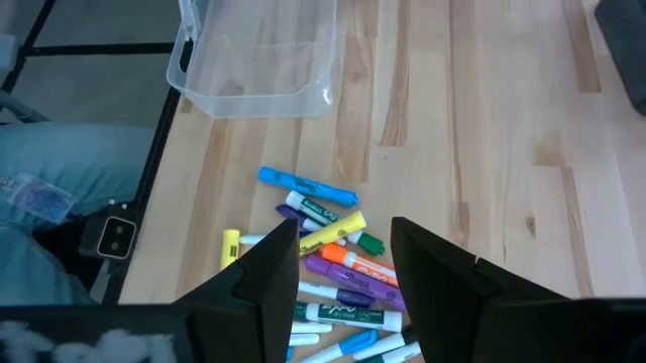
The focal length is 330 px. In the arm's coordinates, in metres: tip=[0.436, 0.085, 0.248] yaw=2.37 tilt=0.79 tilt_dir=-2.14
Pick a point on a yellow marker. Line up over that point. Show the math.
Yellow marker: pixel (346, 226)
Spot straight below the gripper: (380, 292)
Error right in the image ≈ -0.029 m
Error up in the image ≈ 0.061 m
Image right, in the arm's axes = (cos(yaw), sin(yaw)) = (cos(2.37), sin(2.37)) = (-0.717, 0.697)
Image up, in the arm's axes = (-sin(yaw), cos(yaw)) = (-0.697, -0.717)
Move = error right × image right + error up × image up = -0.029 × (-0.717, 0.697) + 0.061 × (-0.697, -0.717) = (-0.022, -0.064) m
Target = tip + move = (0.436, 0.085) + (-0.022, -0.064) = (0.414, 0.021) m
Distance to move = √((-0.022)² + (-0.064)²) = 0.068 m
Lined up before moving (within 0.02 m)? 0.068 ≥ 0.02, so no
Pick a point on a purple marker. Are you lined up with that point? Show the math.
Purple marker: pixel (339, 273)
Spot straight below the gripper: (380, 292)
Error right in the image ≈ -0.040 m
Error up in the image ≈ 0.018 m
Image right, in the arm's axes = (cos(yaw), sin(yaw)) = (cos(2.37), sin(2.37)) = (-0.717, 0.697)
Image up, in the arm's axes = (-sin(yaw), cos(yaw)) = (-0.697, -0.717)
Move = error right × image right + error up × image up = -0.040 × (-0.717, 0.697) + 0.018 × (-0.697, -0.717) = (0.016, -0.041) m
Target = tip + move = (0.436, 0.085) + (0.016, -0.041) = (0.452, 0.044) m
Distance to move = √(0.016² + (-0.041)²) = 0.044 m
Lined up (within 0.02 m)? 0.044 ≥ 0.02, so no
